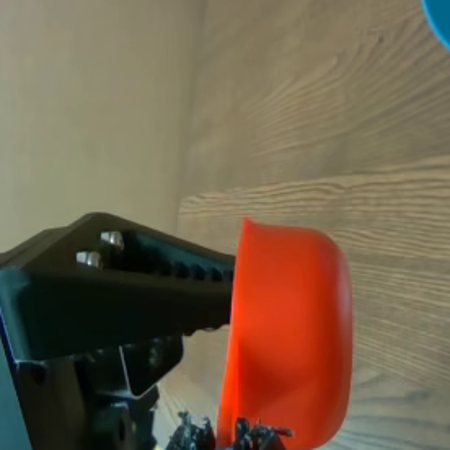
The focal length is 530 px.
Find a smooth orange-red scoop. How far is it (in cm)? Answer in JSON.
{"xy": [289, 356], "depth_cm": 11.7}
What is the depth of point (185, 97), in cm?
93.3
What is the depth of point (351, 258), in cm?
46.3
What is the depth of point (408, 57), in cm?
42.1
